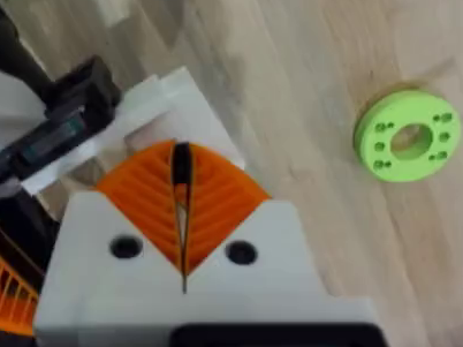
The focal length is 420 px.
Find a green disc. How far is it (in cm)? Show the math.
Location: (407, 131)
Edges: (372, 171), (442, 100)
Size in the image = √((442 - 372)² + (171 - 100)²) = 100 px
Actual size ≈ 8.6 cm
Depth = focal length × actual size / size in the image = 420 × 8.6 / 100 = 36.1 cm
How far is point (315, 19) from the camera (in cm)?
35.2
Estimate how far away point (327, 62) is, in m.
0.37
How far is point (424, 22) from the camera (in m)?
0.36
